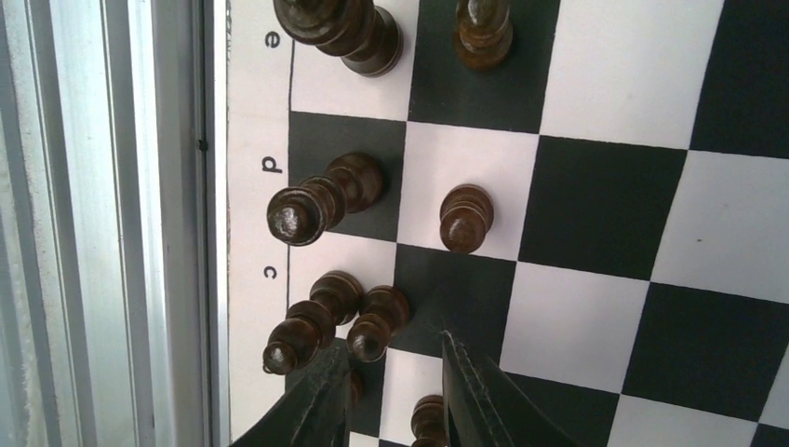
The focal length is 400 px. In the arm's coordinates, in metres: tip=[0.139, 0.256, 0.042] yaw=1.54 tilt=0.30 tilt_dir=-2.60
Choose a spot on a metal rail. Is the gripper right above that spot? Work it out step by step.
Metal rail: pixel (112, 223)
Going straight down, the gripper lands at: (423, 311)
Gap right in the picture: about -0.116 m
Gap up in the picture: about 0.026 m
Picture right, in the arm's axes = (cos(yaw), sin(yaw)) = (cos(1.54), sin(1.54)) = (0.031, 1.000)
Picture up, in the arm's axes = (-sin(yaw), cos(yaw)) = (-1.000, 0.031)
Move = gap right * picture right + gap up * picture up = -0.116 * (0.031, 1.000) + 0.026 * (-1.000, 0.031) = (-0.030, -0.115) m
Target = tip + move = (0.139, 0.256) + (-0.030, -0.115) = (0.109, 0.141) m
Length of the move = sqrt((-0.030)^2 + (-0.115)^2) = 0.119 m
Lined up (within 0.02 m)? 0.119 >= 0.02, so no
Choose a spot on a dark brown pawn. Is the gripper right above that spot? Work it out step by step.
Dark brown pawn: pixel (374, 324)
Going straight down, the gripper lands at: (423, 311)
Gap right in the picture: about -0.011 m
Gap up in the picture: about 0.004 m
Picture right, in the arm's axes = (cos(yaw), sin(yaw)) = (cos(1.54), sin(1.54)) = (0.031, 1.000)
Picture up, in the arm's axes = (-sin(yaw), cos(yaw)) = (-1.000, 0.031)
Move = gap right * picture right + gap up * picture up = -0.011 * (0.031, 1.000) + 0.004 * (-1.000, 0.031) = (-0.004, -0.011) m
Target = tip + move = (0.139, 0.256) + (-0.004, -0.011) = (0.135, 0.245) m
Length of the move = sqrt((-0.004)^2 + (-0.011)^2) = 0.012 m
Lined up (within 0.02 m)? 0.012 < 0.02, so yes
